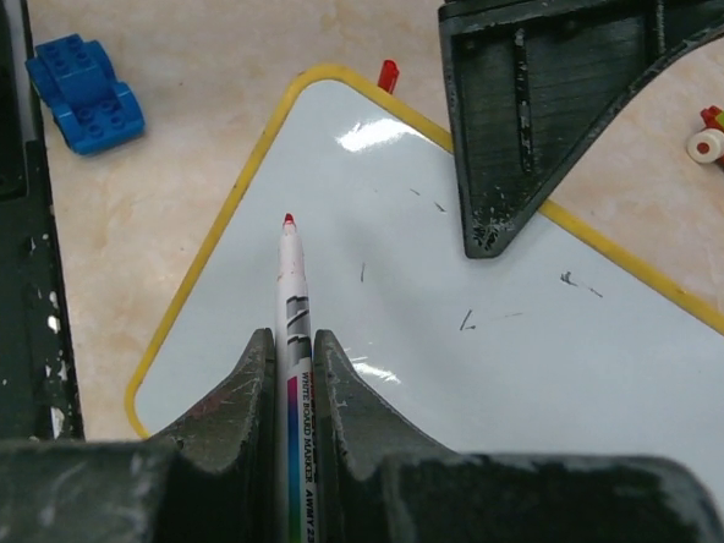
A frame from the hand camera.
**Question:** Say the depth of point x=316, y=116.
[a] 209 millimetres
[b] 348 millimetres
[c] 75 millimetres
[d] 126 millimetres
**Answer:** a

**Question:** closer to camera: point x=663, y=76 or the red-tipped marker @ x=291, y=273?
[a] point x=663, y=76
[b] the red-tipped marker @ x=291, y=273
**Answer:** b

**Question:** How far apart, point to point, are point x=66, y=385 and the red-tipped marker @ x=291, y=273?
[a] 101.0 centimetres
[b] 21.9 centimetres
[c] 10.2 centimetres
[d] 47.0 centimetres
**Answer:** b

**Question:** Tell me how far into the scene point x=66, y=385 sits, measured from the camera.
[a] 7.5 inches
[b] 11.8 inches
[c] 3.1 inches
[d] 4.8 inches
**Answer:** b

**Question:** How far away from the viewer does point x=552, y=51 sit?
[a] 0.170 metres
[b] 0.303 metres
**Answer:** a

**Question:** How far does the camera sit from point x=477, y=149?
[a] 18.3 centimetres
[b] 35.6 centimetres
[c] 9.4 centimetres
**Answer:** a

